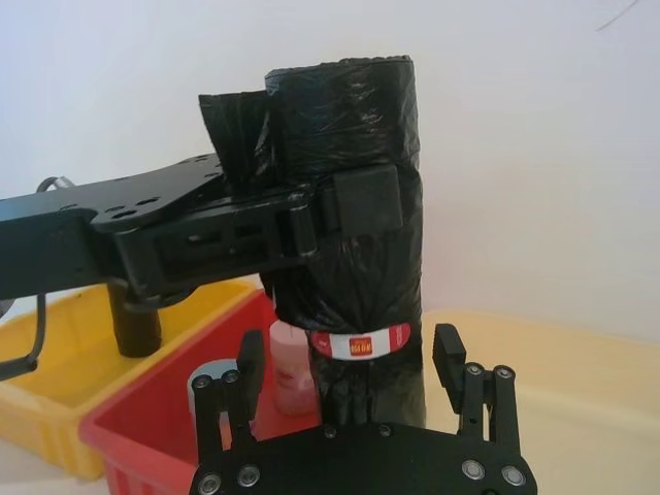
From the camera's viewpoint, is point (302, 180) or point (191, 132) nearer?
point (302, 180)

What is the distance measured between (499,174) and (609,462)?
0.890 feet

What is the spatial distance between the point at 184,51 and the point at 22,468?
0.460 meters

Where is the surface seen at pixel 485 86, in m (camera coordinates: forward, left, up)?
(0.391, -0.149, 0.157)

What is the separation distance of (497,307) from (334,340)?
36.7 centimetres

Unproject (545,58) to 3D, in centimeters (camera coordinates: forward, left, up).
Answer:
(36.4, -19.3, 17.2)

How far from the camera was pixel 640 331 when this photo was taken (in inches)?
15.80

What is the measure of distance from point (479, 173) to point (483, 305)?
149 millimetres

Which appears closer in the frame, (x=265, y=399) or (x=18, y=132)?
(x=265, y=399)

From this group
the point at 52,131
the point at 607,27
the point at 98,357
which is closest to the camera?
the point at 607,27

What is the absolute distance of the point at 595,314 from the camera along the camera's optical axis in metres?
0.413

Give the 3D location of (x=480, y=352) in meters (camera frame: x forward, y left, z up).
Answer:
(0.417, -0.153, -0.108)

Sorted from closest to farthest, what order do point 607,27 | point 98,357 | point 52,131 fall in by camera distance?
point 607,27 → point 98,357 → point 52,131

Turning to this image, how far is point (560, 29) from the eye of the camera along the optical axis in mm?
352

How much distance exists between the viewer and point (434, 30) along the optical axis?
394mm

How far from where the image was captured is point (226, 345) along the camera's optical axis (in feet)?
1.325

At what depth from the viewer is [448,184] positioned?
0.434 metres

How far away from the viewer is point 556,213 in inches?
15.80

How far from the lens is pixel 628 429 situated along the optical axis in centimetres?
36.3

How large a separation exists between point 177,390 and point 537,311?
369mm

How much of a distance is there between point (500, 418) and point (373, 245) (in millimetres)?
70

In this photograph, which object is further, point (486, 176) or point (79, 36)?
point (79, 36)

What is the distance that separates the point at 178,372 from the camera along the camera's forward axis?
345 millimetres
